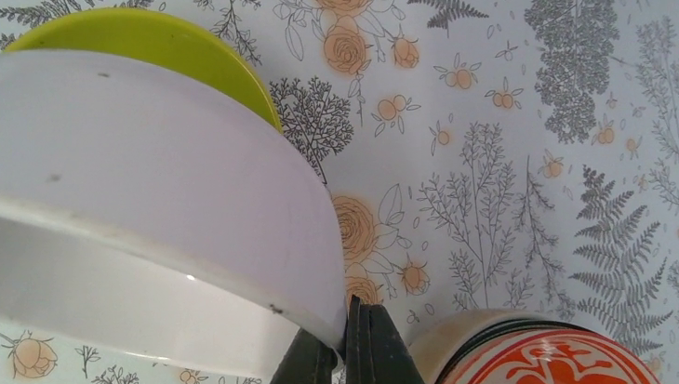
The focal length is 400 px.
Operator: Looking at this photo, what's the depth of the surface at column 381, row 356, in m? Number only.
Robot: 0.066
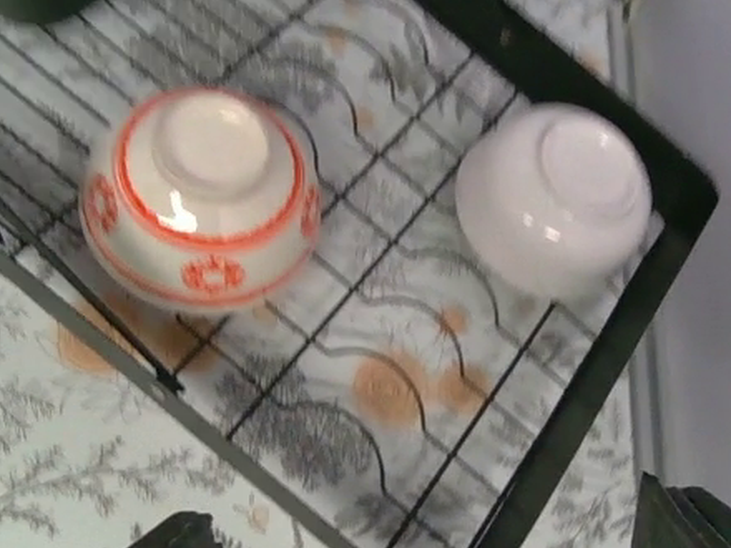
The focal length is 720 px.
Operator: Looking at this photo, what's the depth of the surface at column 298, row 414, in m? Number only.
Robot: 0.360
